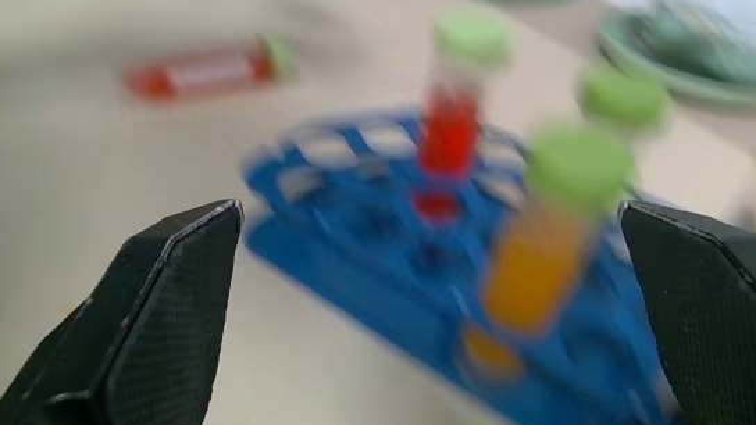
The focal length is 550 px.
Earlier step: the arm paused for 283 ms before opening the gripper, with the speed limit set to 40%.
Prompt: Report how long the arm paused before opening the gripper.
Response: The arm paused for 283 ms.

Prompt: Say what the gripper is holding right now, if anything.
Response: The gripper isn't holding anything; its jaws are open.

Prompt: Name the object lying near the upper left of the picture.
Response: It is a red tube with a green cap and a pale label, lying on its side.

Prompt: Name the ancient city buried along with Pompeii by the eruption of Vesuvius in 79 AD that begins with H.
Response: Herculaneum

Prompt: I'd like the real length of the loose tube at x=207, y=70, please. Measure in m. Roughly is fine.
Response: 0.11 m

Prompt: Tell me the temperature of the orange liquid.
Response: I can't tell the liquid's temperature from a photo.

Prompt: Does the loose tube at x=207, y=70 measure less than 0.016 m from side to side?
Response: No

